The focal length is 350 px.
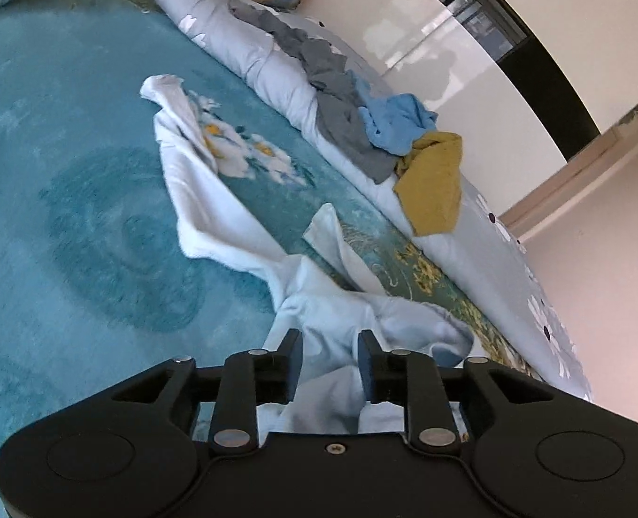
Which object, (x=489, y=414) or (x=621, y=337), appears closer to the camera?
(x=489, y=414)

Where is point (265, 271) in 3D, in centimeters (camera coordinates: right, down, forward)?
(-4.1, 1.0, 26.9)

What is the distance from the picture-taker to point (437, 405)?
71mm

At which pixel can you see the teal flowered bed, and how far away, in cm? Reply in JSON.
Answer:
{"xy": [50, 228], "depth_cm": 17.8}

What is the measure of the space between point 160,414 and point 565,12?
2148 mm

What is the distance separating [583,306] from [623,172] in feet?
4.995

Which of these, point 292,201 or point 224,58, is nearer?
point 292,201

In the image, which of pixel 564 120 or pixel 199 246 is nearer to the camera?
pixel 199 246

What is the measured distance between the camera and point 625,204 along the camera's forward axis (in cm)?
221.1

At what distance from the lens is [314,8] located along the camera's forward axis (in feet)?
4.857

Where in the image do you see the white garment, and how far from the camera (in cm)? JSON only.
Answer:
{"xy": [219, 219], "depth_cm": 28.2}

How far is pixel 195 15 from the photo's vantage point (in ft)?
1.471

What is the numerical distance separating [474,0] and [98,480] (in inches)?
78.63

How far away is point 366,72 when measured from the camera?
47.35 inches

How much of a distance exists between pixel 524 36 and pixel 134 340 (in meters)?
2.007

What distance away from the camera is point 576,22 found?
45.06 inches

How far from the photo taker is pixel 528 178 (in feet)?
5.595

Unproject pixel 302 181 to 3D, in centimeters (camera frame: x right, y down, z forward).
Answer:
(-2.2, -10.2, 45.5)

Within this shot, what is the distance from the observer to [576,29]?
1.164 metres
